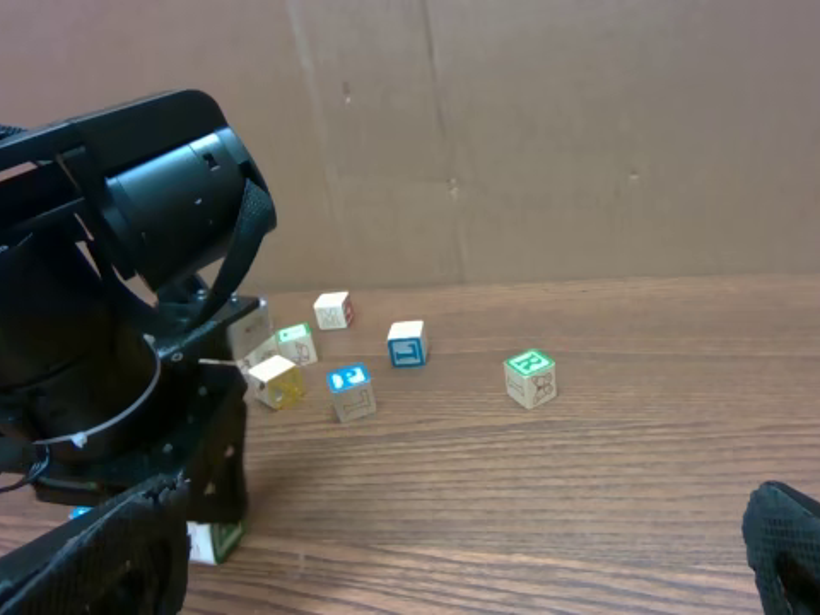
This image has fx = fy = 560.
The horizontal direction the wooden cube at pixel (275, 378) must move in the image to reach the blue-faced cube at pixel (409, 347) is right.
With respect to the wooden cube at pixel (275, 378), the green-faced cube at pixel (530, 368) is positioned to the right in the frame.
